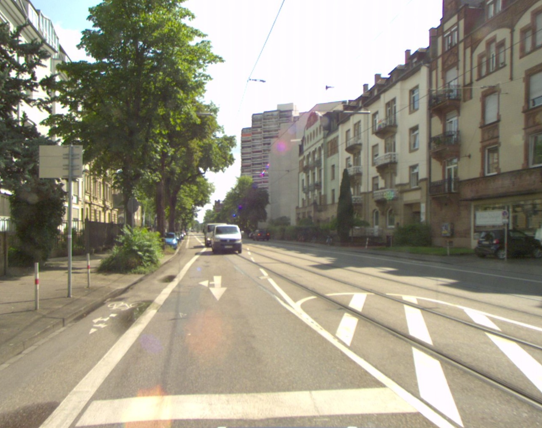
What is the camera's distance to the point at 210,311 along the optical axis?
25.9ft

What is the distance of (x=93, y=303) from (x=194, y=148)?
2186cm

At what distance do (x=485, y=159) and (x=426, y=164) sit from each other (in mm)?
6386

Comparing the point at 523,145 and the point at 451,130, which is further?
the point at 451,130

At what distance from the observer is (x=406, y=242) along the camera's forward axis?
33.4 metres

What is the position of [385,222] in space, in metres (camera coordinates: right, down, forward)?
(11.26, 0.94, 41.22)

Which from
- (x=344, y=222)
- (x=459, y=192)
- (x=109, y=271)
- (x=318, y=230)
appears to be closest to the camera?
(x=109, y=271)

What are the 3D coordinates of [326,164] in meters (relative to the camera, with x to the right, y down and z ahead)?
(7.67, -7.11, 58.88)

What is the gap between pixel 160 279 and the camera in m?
13.3

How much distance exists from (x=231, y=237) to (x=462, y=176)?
712 inches

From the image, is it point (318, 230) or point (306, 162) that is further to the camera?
point (306, 162)

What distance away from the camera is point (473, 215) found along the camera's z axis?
2968cm

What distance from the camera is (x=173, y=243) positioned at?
1209 inches

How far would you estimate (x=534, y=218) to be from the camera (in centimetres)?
2897

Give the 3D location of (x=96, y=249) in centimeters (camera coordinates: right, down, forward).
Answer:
(-1112, 226, 2308)

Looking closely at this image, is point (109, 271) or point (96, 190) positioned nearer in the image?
point (109, 271)

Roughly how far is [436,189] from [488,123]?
6.53 m

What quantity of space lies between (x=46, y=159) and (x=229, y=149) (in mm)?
29978

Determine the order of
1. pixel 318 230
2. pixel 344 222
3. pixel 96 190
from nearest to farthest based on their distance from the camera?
1. pixel 344 222
2. pixel 96 190
3. pixel 318 230

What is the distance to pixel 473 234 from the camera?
97.1 ft

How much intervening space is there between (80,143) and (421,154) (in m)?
30.0

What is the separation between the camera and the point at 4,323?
20.2ft

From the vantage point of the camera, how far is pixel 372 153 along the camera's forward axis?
45.3 m
